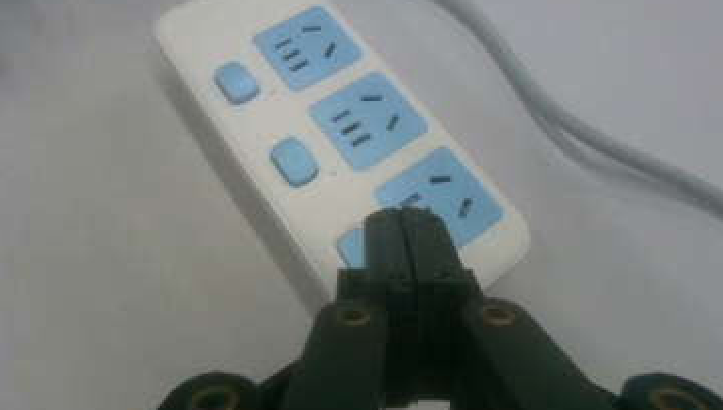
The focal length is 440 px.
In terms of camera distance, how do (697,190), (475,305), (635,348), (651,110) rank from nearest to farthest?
(475,305), (635,348), (697,190), (651,110)

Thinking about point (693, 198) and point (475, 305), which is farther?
point (693, 198)

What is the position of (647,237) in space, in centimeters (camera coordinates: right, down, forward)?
(12.1, 1.4, 18.4)

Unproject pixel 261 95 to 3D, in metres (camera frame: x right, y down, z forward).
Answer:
(-0.038, -0.041, 0.168)

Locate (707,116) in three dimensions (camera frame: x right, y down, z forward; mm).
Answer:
(166, -43, 210)

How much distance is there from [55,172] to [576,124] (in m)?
0.224

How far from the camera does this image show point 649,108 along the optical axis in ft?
0.691

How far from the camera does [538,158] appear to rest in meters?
0.196

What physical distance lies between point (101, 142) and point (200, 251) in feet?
0.226

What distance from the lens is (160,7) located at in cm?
22.0

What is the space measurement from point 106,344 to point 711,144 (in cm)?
27.3

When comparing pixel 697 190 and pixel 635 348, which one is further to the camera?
pixel 697 190

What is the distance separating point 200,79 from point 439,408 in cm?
15.2

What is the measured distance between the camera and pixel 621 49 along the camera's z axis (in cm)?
22.4

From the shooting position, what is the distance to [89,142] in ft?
0.620

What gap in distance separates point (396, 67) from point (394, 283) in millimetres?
154

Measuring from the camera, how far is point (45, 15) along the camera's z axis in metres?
0.215

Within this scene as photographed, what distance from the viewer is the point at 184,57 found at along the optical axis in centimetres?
17.4

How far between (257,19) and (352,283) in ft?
0.456

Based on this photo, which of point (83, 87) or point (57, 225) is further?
point (83, 87)

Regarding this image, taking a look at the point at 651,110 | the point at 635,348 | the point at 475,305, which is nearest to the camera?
the point at 475,305

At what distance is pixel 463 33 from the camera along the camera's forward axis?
223 mm

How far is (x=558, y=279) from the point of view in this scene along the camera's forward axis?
0.575ft
